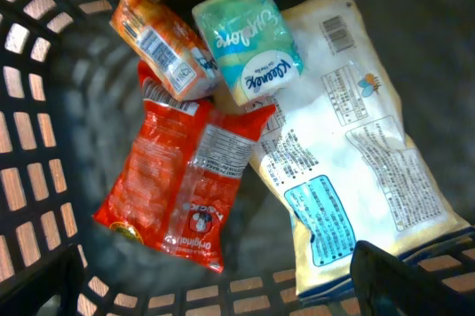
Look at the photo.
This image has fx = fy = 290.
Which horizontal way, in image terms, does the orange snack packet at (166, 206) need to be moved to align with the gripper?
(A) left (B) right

B

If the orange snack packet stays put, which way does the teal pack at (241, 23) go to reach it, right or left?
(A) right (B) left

B

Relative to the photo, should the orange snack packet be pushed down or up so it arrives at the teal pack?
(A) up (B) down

A

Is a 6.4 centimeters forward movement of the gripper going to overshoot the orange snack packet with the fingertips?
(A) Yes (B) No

B

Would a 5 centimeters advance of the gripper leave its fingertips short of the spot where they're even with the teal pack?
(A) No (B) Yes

B

